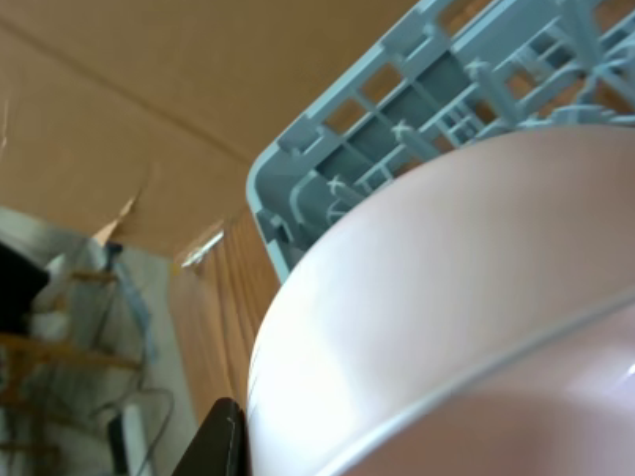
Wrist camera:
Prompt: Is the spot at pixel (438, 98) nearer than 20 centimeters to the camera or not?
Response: No

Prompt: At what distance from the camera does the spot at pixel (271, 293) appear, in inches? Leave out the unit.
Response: 18.5

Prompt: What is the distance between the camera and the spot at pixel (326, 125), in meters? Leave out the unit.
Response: 0.372

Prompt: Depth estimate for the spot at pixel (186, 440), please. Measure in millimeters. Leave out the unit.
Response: 1598

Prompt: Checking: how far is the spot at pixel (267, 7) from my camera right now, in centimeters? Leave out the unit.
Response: 37.0

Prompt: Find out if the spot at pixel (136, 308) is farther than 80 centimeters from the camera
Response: Yes

